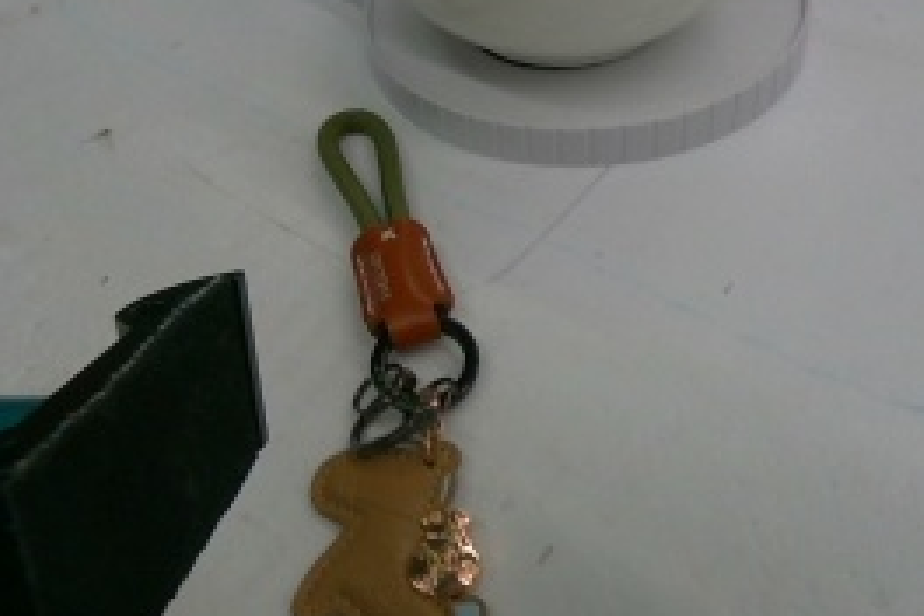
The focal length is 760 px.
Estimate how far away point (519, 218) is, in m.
0.23
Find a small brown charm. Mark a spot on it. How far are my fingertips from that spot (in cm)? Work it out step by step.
Where the fingertips would meet: pixel (598, 312), depth ≈ 11.2 cm
Small brown charm: pixel (393, 575), depth ≈ 16.1 cm
Ahead = object depth - fingertip depth = 16.1 - 11.2 = 4.9 cm
Right of the fingertips ≈ -4.0 cm
Down from the fingertips ≈ 5.9 cm
Distance = sqrt(ahead^2 + right^2 + down^2) = sqrt(4.9^2 + (-4.0)^2 + 5.9^2) = 8.6 cm
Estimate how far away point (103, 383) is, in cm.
6.5
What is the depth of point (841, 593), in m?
0.16
